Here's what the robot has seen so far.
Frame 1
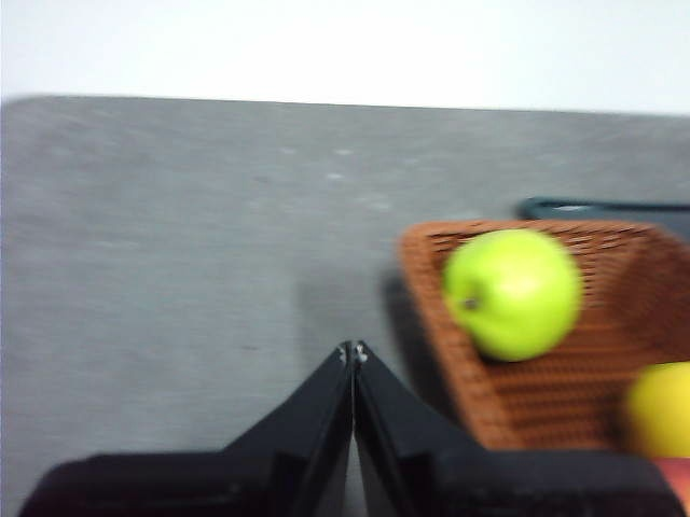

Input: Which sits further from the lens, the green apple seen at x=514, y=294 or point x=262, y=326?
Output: point x=262, y=326
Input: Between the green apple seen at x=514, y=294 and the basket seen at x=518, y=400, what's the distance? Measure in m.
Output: I get 0.060 m.
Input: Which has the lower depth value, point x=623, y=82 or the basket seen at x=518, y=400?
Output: The basket seen at x=518, y=400 sits closer.
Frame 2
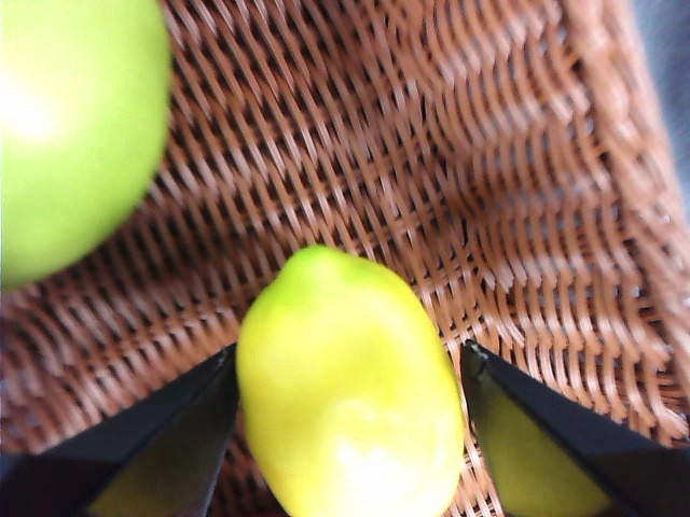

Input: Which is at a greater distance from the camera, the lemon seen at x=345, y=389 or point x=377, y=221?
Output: Farther: point x=377, y=221
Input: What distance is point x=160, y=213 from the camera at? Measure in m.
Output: It's 0.151 m away.
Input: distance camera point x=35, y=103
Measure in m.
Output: Roughly 0.086 m from the viewpoint.
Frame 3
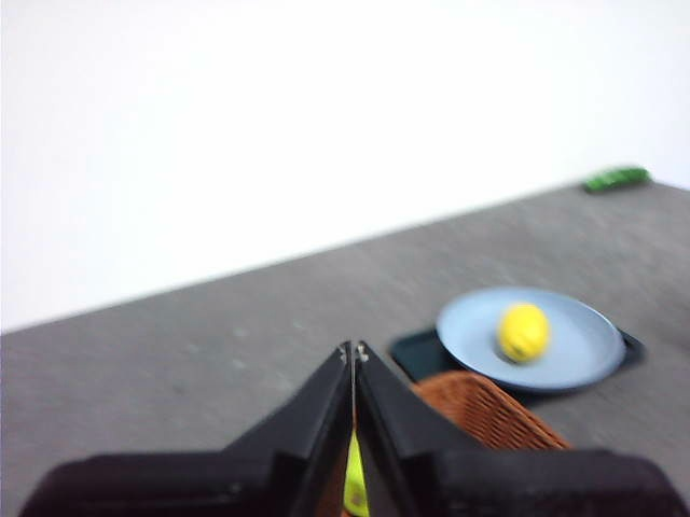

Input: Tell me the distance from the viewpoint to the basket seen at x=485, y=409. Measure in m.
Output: 0.448 m or so.
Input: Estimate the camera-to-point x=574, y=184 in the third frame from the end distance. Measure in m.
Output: Around 0.554 m.
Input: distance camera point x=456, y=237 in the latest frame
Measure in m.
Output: Its depth is about 0.904 m.
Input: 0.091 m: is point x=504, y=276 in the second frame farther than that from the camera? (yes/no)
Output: Yes.
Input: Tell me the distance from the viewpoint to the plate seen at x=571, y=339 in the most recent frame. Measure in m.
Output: Close to 0.599 m.
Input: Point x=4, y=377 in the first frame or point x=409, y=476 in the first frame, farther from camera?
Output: Point x=4, y=377 in the first frame is the farther one.
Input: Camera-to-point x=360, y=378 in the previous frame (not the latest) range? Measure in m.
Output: Approximately 0.108 m.
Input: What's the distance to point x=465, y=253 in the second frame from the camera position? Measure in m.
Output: About 0.169 m.
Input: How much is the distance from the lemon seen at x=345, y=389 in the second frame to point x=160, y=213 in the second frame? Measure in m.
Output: Around 0.084 m.
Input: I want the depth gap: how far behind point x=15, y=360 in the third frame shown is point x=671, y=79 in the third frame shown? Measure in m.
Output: Point x=671, y=79 in the third frame shown is farther by 0.454 m.
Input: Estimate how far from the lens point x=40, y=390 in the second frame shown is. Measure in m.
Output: Close to 0.150 m.
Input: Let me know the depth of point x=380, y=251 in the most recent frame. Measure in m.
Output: I'd say 0.875 m.
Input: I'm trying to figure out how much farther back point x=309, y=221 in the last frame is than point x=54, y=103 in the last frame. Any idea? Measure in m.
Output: Around 0.224 m deeper.
